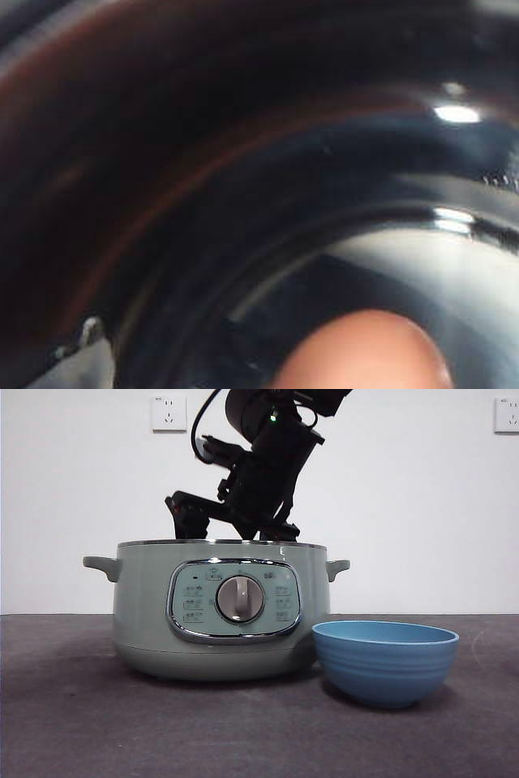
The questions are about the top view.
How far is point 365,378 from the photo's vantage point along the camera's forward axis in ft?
0.447

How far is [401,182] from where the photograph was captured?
181 millimetres

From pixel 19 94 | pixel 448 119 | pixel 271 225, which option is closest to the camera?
pixel 19 94

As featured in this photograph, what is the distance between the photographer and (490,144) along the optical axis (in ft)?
0.544

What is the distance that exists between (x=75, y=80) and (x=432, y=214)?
9.7cm

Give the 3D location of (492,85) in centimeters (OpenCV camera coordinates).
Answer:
(5.2, -2.5, 15.2)

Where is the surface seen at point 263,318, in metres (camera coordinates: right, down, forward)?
(0.001, 0.033, 0.191)

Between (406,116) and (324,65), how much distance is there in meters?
0.025

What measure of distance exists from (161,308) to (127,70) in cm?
6.5

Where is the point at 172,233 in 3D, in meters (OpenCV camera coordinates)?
(-0.021, 0.009, 0.174)

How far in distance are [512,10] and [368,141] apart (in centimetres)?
5.1

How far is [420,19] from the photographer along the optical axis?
0.143 m

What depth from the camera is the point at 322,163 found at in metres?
0.177

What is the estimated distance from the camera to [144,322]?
0.178 metres

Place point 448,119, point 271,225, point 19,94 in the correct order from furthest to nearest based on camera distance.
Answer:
point 271,225, point 448,119, point 19,94

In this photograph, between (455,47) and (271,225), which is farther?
(271,225)

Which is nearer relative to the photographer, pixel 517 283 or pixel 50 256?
pixel 50 256

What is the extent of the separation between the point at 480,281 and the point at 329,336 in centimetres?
6.4

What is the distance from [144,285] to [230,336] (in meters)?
0.029

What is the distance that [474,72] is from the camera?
15.1 centimetres

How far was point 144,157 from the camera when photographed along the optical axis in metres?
0.159

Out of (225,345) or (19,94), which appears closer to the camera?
(19,94)

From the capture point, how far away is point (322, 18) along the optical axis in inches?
5.70
